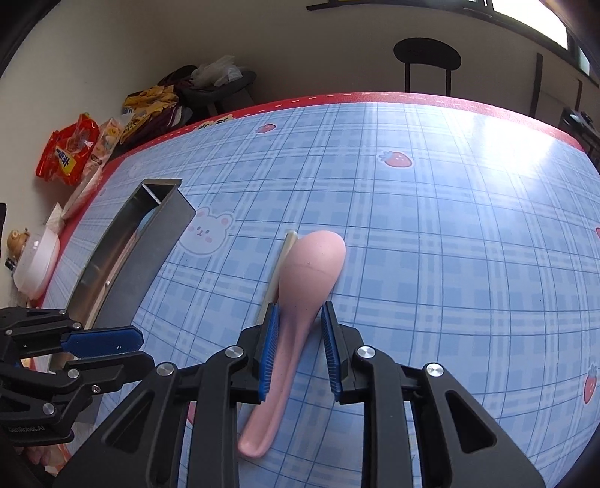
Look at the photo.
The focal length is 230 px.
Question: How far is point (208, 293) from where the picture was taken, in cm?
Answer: roughly 16.1 centimetres

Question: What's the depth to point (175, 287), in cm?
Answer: roughly 17.3 centimetres

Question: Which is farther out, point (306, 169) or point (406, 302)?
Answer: point (306, 169)

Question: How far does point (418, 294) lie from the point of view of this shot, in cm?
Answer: roughly 12.0 centimetres

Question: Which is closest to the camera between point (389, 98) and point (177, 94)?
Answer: point (389, 98)

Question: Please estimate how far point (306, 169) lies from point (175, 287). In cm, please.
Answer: roughly 15.7 centimetres

